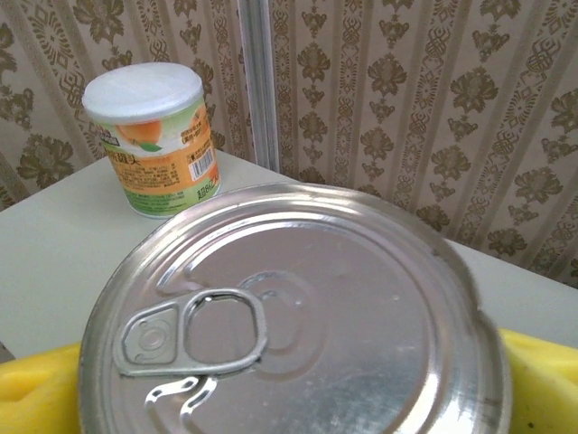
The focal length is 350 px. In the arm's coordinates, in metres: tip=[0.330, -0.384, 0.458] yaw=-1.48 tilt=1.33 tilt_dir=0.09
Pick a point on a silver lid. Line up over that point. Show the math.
Silver lid: at (289, 316)
Where the gripper would land: (298, 346)
Gap right in the image ≈ -0.002 m
Gap up in the image ≈ -0.006 m, after correcting for the viewing angle (in raw pixels, the point is above the landing spot)
Image right, in the arm's axes = (cos(yaw), sin(yaw)) = (cos(-1.48), sin(-1.48)) = (0.091, -0.996)
Image up, in the arm's axes = (-sin(yaw), cos(yaw)) = (0.996, 0.091)
Move = gap right × image right + gap up × image up = -0.002 × (0.091, -0.996) + (-0.006) × (0.996, 0.091) = (-0.006, 0.001) m
New position = tip + move = (0.330, -0.384) + (-0.006, 0.001) = (0.324, -0.383) m
Length of the move = √((-0.006)² + 0.001²) = 0.006 m
Already lined up (within 0.02 m)? 0.006 < 0.02, so yes
